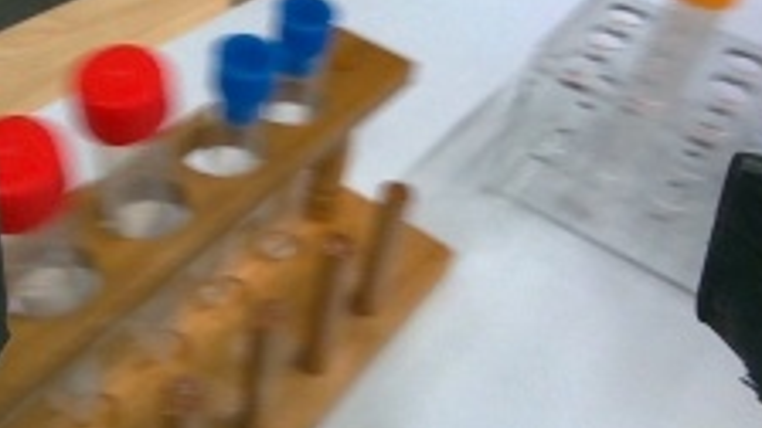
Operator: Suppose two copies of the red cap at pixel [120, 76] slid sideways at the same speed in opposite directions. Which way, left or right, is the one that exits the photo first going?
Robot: Left
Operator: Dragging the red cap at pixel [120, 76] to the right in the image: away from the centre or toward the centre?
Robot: Toward the centre
